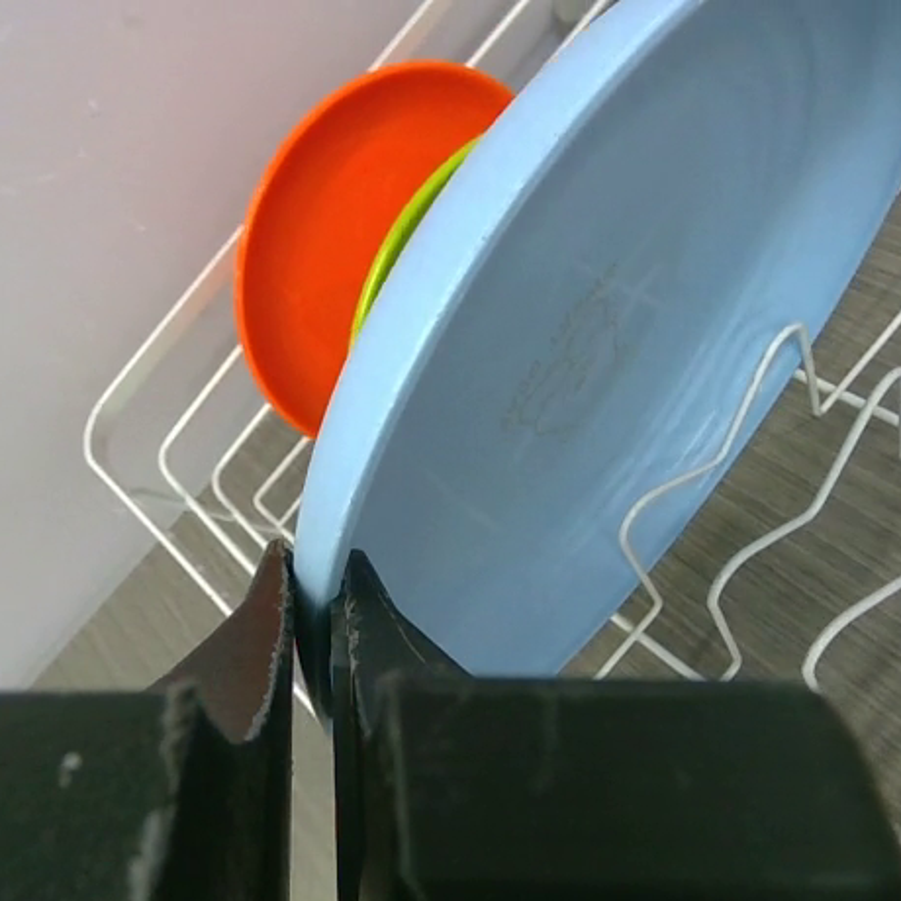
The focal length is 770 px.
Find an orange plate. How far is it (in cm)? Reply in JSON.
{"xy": [339, 216], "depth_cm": 28.0}
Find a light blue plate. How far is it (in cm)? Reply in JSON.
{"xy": [633, 333], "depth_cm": 16.8}
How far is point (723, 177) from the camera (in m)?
0.155
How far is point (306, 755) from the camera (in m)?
0.331
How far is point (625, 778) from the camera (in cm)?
3.2
